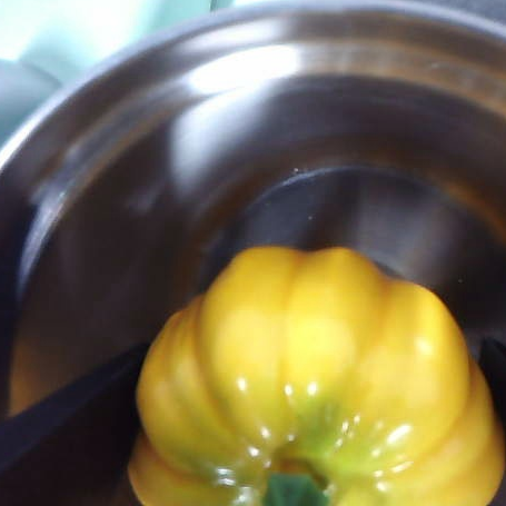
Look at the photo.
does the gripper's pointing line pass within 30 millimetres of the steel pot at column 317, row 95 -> No
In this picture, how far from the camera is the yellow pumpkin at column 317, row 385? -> Around 86 millimetres.
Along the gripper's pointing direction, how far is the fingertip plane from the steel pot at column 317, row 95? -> 25 millimetres forward.
